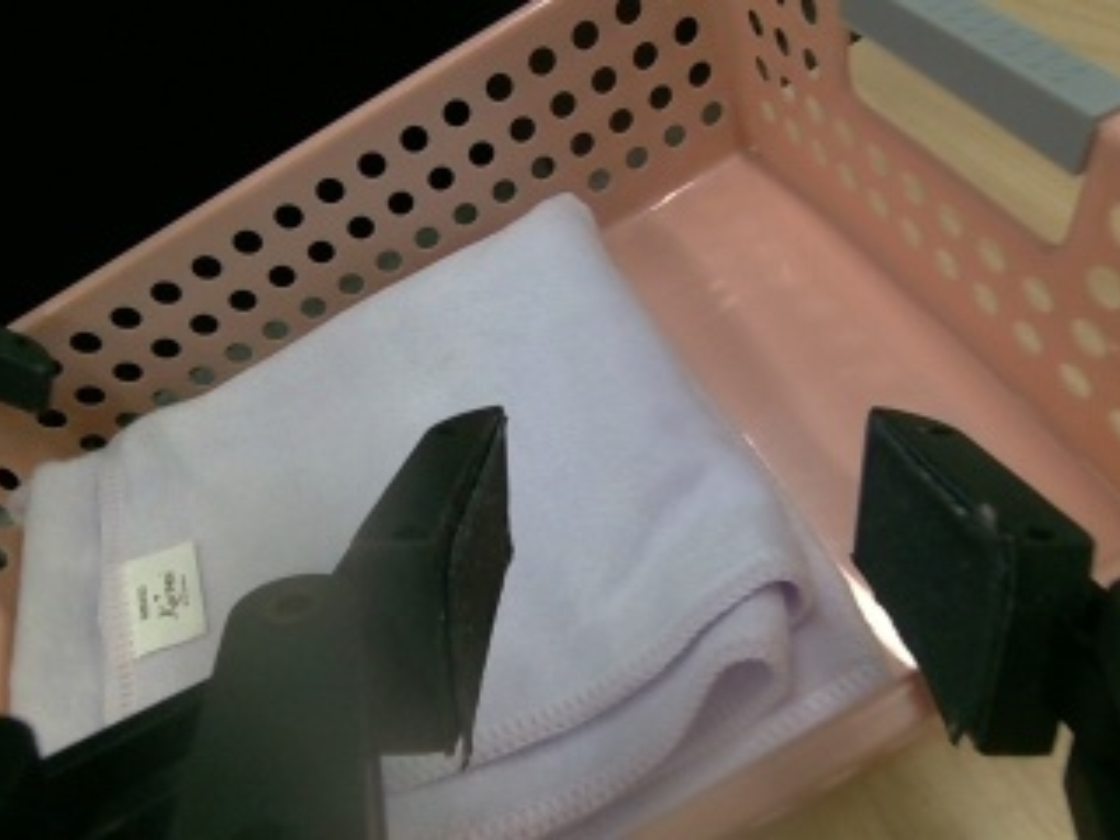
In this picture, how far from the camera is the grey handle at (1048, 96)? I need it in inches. It's roughly 5.5 inches from the lens.
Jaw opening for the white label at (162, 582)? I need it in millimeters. Roughly 19 millimeters.
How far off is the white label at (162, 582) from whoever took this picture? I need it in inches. Maybe 8.0 inches.
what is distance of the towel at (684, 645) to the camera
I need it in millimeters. I'd estimate 157 millimeters.
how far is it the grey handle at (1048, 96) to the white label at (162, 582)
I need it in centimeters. About 23.6 centimeters, straight-line.
